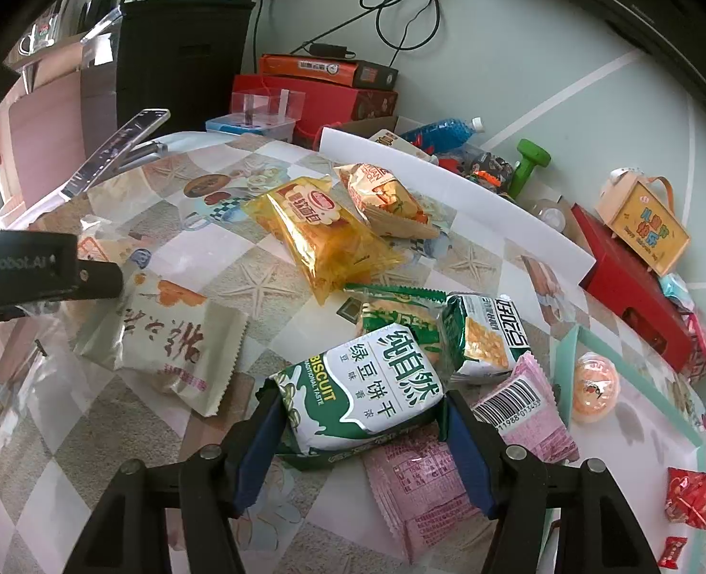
the pink packet seen at (x=423, y=481)-to-yellow bread bag seen at (x=327, y=233) depth gap: 8.0 cm
measured depth of the orange snack bag seen at (x=389, y=194): 22.4 cm
real distance the yellow bread bag seen at (x=327, y=233) to the orange snack bag seen at (x=389, y=194): 7.9 cm
farther one between the green dumbbell seen at (x=529, y=163) and the spot at pixel (x=389, y=475): The green dumbbell seen at (x=529, y=163)
range to the white board seen at (x=455, y=190): 33.4 cm
the orange jelly cup seen at (x=596, y=388) depth (from camera): 14.3 cm
the pink packet seen at (x=423, y=481) ↔ the white board seen at (x=455, y=190) distance: 32.6 cm
larger camera distance the spot at pixel (x=379, y=411) or the spot at pixel (x=147, y=254): The spot at pixel (x=147, y=254)
